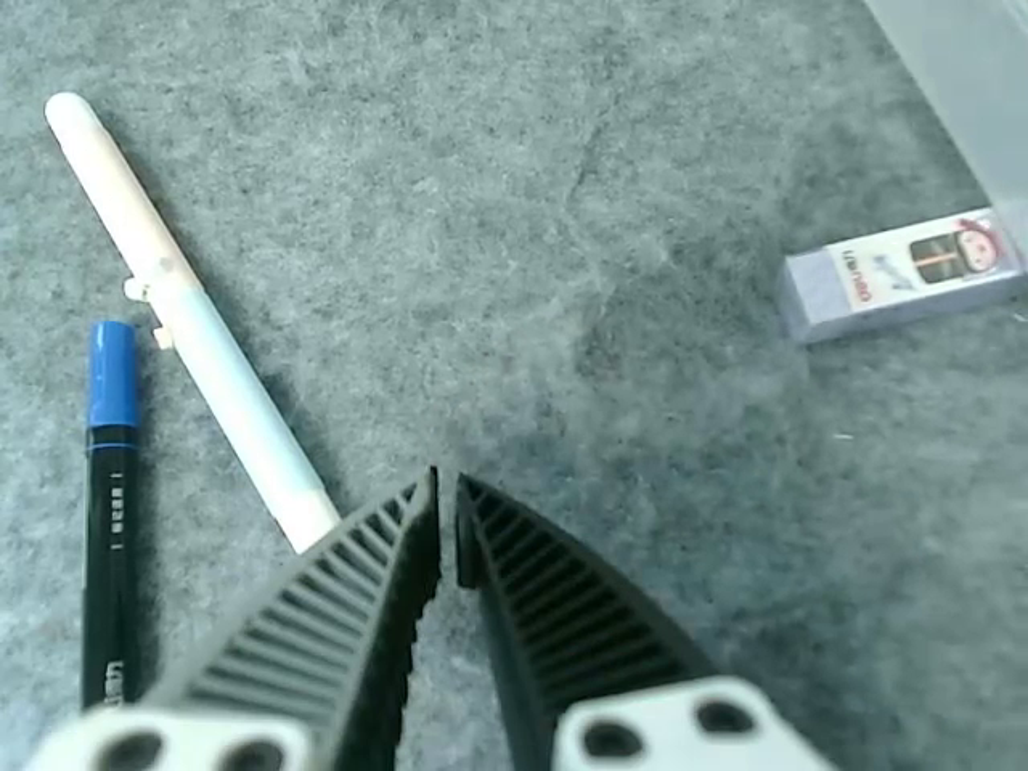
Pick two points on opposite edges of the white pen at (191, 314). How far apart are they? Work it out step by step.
Physical size ≈ 1.6 cm
Opposite edges: (157, 336), (213, 302)
Size in the image = sqrt((213 - 157)^2 + (336 - 302)^2) = 66 px
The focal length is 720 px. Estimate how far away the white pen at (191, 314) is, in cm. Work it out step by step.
Depth = focal length * physical size / size in the image = 720 * 1.6 / 66 = 17.5 cm
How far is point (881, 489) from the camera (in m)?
0.152
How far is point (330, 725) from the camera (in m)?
0.075
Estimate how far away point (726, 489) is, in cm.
15.7
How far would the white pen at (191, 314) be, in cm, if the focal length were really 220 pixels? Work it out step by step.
Depth = focal length * physical size / size in the image = 220 * 1.6 / 66 = 5.3 cm
